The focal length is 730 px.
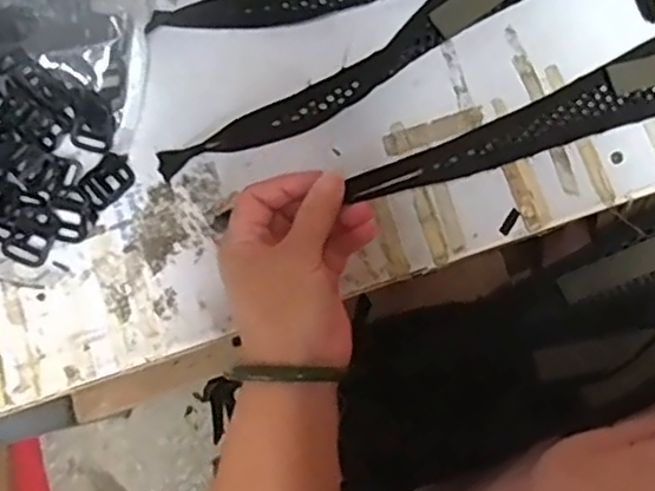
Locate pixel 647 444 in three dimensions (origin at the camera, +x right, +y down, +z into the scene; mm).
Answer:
(166, 102, 362)

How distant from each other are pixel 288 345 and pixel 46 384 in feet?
0.600

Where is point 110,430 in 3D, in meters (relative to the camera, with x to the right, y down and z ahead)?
(-0.333, 0.288, 1.226)

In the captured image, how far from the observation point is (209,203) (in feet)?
1.602

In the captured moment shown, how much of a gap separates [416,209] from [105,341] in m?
0.212

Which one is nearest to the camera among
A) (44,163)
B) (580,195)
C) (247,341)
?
(247,341)

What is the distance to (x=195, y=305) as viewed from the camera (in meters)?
0.480

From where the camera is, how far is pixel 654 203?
0.474 metres

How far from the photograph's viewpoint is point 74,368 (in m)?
0.483

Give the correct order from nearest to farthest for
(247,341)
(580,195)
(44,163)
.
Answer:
1. (247,341)
2. (580,195)
3. (44,163)

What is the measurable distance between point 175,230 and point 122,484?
0.841 m

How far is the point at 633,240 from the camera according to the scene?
47.6cm

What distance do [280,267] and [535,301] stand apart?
18.4 centimetres

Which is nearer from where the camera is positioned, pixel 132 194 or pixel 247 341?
pixel 247 341

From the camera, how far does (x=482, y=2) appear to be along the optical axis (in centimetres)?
46.4

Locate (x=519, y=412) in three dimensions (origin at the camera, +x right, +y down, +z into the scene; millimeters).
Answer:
(125, 107, 462)

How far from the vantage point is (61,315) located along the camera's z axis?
1.613 feet

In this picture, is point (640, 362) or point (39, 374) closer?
point (640, 362)

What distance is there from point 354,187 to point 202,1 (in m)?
0.180

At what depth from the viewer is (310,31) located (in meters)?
0.490

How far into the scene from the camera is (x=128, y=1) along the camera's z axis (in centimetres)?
46.5

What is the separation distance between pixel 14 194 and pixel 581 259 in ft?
1.231

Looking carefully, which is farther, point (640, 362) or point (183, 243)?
point (183, 243)
